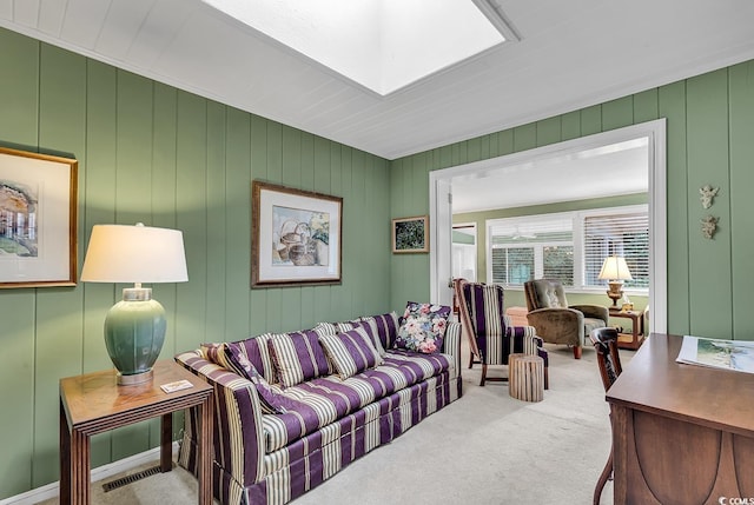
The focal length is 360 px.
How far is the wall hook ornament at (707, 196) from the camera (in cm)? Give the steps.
Opposite edges: (708, 184), (708, 209)
True size ≈ 15.9 cm
Apparent size = 209 - 184 = 25 px
Distance = focal length · true size / apparent size = 360 · 15.9 / 25 = 229.0 cm
